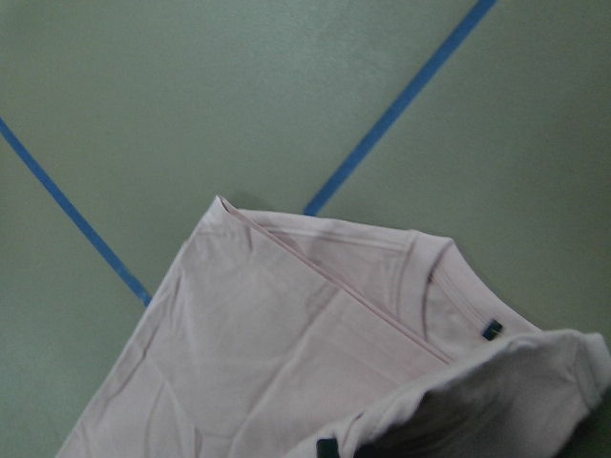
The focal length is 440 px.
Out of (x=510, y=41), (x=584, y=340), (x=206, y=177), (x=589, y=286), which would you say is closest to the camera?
(x=584, y=340)

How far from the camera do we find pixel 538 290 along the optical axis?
267 millimetres

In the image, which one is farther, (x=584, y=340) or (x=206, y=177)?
(x=206, y=177)

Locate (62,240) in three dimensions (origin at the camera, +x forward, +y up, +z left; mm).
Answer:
(387, -12, 214)

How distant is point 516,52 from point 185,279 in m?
0.28

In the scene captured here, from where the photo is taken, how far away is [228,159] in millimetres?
342

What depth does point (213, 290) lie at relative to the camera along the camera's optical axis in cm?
33.4

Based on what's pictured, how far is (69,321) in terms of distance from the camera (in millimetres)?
376

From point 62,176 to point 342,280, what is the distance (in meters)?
0.27

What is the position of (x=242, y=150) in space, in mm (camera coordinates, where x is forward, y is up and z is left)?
(339, 59, 49)

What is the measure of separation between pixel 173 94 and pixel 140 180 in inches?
2.99

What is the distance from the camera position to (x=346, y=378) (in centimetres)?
29.6

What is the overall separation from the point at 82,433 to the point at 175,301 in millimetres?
137

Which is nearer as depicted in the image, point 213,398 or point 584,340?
point 584,340

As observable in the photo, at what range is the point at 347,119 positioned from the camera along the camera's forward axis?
31.5 cm

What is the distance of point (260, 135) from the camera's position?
336mm

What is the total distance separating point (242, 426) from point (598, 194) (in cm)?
27.8

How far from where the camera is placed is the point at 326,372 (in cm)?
30.0

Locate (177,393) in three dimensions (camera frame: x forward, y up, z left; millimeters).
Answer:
(335, -126, 98)

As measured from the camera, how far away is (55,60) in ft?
1.35

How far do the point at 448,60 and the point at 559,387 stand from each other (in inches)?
8.39

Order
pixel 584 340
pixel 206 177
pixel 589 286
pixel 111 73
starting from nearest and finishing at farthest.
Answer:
1. pixel 584 340
2. pixel 589 286
3. pixel 206 177
4. pixel 111 73

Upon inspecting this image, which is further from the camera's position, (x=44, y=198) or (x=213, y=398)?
(x=44, y=198)
